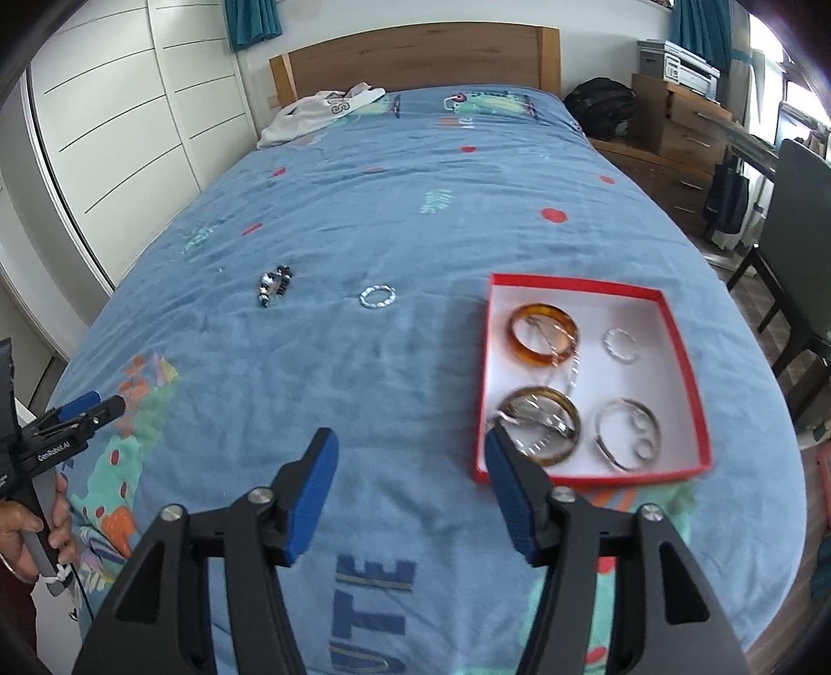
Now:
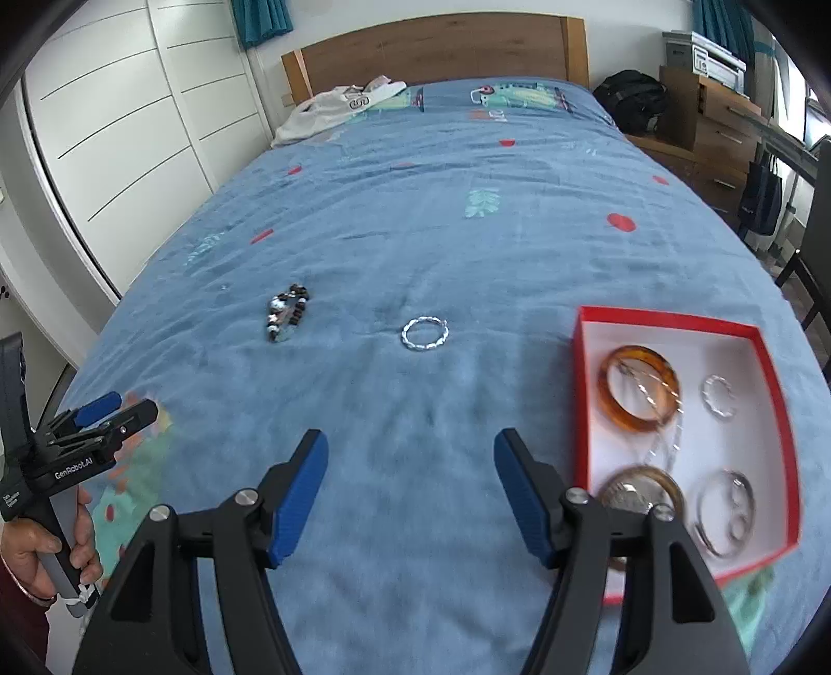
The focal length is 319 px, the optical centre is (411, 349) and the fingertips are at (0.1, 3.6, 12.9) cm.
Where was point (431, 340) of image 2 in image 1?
[381, 301]
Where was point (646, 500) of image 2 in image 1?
[546, 411]
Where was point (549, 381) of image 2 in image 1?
[465, 327]
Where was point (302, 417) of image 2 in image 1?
[284, 357]
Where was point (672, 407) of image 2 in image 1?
[569, 346]
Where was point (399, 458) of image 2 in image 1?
[354, 378]
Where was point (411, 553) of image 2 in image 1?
[360, 442]
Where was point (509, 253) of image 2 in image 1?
[449, 240]
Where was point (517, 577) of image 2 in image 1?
[436, 461]
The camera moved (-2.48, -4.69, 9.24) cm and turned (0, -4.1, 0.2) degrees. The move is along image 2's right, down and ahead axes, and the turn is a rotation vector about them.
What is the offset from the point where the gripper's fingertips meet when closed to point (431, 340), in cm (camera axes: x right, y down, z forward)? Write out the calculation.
Match in image 1: (381, 301)
Lens distortion: small
Without the rotation = (381, 301) rotated by (0, 4.1, -0.2) degrees = (404, 301)
Disparity in y = 301 - 340 = -39 px
Pixels from centre = 301 - 349 = -48 px
Depth = (focal length * move down - pixels from centre * move ahead) / disparity = (319 * (-4.69) - (-48) * 9.24) / (-39) = (-1496.11 - (-443.52)) / (-39) = -1052.59 / (-39) = 27.0 cm
Right of the camera = (x - centre x) * depth / focal length = (431 - 411) * 27.0 / 319 = 1.7 cm
Down from the camera = (y - centre y) * depth / focal length = (340 - 349) * 27.0 / 319 = -0.8 cm
From the fingertips = (right, down, depth) - fingertips = (1.7, -0.8, 27.0) - (0.1, 3.6, 12.9) = (1.6, -4.4, 14.1) cm
Is that point where the fingertips would close? no
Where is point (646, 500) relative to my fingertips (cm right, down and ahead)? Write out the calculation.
Match in image 1: (546, 411)
Lens distortion: too large to triangulate
Estimated depth ~ 15.2 cm
Right of the camera ~ 15.8 cm
Down from the camera ~ 10.2 cm
From the fingertips = (right, down, depth) - fingertips = (15.8, 10.2, 15.2) - (0.1, 3.6, 12.9) = (15.7, 6.6, 2.3) cm
Is that point where the fingertips would close? no
